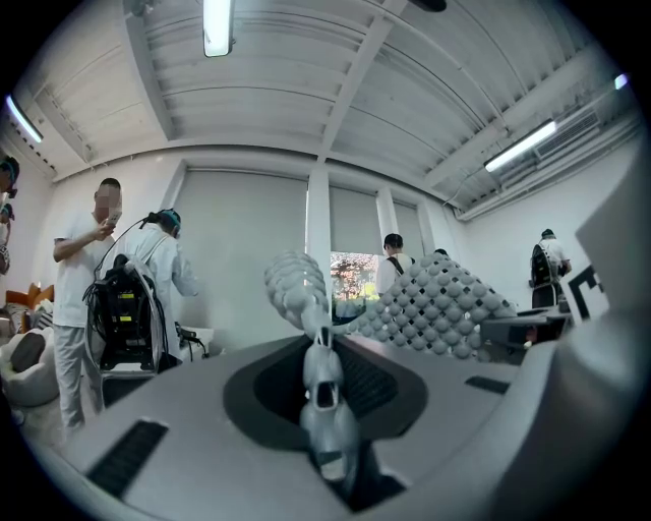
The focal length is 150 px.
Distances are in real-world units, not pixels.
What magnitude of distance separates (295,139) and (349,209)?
100.9 cm

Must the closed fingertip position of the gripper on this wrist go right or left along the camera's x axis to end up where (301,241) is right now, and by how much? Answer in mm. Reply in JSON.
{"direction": "left", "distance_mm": 227}

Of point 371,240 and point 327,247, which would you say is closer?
point 327,247

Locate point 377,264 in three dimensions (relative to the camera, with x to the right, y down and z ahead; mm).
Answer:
(652, 41, 1770)

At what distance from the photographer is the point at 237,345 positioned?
1.15m

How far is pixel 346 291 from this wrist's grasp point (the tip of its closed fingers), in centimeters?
153.1

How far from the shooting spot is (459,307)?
0.20 m

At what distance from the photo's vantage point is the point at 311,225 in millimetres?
1480

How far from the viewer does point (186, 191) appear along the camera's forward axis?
1.24m

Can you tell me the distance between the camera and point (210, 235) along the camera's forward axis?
1.26 meters

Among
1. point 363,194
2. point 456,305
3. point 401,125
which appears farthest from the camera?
point 363,194

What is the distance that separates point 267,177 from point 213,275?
1182 mm

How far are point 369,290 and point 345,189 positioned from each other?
4.224 ft

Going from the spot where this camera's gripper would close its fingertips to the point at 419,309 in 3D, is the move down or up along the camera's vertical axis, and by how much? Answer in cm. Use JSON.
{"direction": "down", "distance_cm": 3.6}

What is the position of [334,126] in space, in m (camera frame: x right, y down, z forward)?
(0.107, -1.312, 1.217)

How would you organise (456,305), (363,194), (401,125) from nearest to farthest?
(456,305) < (401,125) < (363,194)

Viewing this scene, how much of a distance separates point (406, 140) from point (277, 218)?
179.0 cm

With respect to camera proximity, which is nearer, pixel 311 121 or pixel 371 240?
pixel 311 121

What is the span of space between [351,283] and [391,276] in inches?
20.27

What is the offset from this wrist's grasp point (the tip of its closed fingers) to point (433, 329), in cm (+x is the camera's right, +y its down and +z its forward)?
(18.2, 6.5, 10.8)

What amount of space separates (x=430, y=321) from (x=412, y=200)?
2.50m

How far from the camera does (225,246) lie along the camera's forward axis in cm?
129.0

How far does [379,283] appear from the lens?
1264 millimetres

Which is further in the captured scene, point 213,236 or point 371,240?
point 371,240

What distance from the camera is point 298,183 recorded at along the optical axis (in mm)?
1661

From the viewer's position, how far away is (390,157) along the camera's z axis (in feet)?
5.52

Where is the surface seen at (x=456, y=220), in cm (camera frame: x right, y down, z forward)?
(254.6, -77.4, 234.9)
